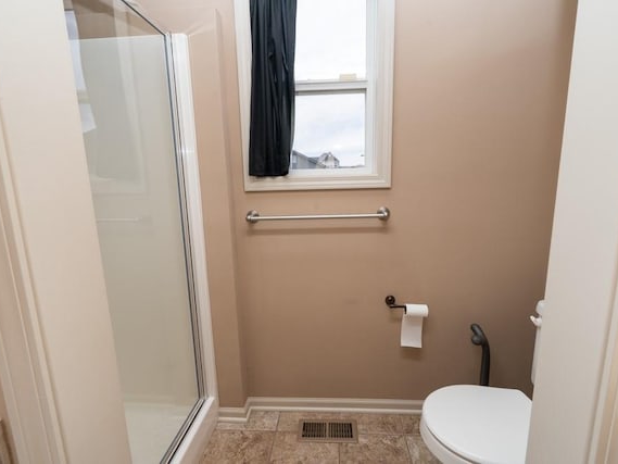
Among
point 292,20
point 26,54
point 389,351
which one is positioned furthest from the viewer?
point 389,351

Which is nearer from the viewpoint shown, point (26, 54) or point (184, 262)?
point (26, 54)

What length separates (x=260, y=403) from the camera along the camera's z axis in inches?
69.6

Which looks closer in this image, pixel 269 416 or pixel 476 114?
pixel 476 114

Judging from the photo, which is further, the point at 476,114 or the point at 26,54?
the point at 476,114

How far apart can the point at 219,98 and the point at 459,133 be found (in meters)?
1.05

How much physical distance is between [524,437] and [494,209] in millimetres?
885

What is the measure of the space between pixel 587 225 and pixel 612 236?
51 mm

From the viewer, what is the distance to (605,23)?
1.46ft

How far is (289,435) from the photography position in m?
1.60

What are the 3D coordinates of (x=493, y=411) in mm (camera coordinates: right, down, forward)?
(671, 650, 1177)

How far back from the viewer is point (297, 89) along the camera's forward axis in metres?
1.54

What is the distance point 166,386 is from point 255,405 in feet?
1.67

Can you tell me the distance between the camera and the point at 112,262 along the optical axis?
1.24 meters

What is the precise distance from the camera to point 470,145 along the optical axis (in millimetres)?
1425

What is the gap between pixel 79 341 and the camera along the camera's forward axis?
25.3 inches

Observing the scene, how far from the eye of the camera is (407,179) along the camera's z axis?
1.48 meters

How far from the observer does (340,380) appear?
67.2 inches

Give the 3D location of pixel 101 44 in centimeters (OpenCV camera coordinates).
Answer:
(-75, -68, 121)

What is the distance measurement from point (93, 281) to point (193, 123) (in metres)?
0.97

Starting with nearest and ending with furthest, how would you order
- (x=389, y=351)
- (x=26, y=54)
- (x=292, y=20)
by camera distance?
(x=26, y=54) < (x=292, y=20) < (x=389, y=351)

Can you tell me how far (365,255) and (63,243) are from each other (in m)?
1.21

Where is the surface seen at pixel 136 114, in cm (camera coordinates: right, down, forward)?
(-68, -47, 132)
